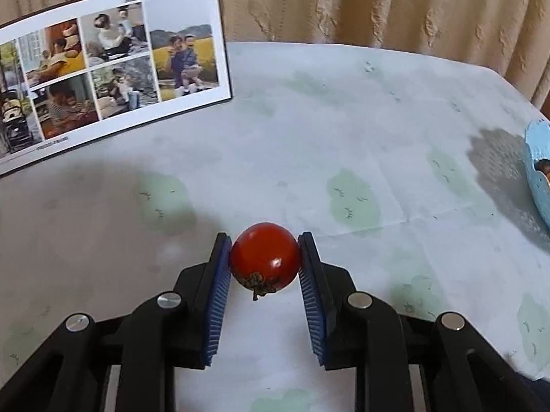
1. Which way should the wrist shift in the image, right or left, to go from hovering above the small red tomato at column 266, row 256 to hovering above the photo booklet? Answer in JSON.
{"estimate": "left"}
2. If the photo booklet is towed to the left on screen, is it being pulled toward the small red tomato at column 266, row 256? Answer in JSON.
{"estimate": "no"}
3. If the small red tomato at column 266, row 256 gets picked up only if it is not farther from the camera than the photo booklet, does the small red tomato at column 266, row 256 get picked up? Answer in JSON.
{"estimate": "yes"}
